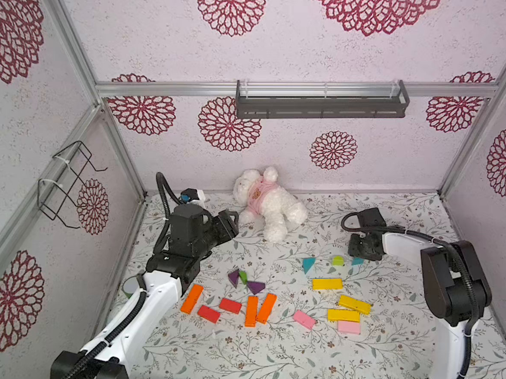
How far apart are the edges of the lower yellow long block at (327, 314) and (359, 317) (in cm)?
9.3
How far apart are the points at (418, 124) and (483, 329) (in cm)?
65.9
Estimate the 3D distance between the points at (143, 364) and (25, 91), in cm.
70.5
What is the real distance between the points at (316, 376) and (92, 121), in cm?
93.1
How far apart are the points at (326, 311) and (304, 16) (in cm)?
79.7
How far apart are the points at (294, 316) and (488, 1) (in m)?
0.955
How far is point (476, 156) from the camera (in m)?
1.093
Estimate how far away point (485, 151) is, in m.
1.048
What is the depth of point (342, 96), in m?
0.934
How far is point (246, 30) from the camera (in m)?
0.839
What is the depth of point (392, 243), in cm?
73.6
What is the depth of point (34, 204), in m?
0.696
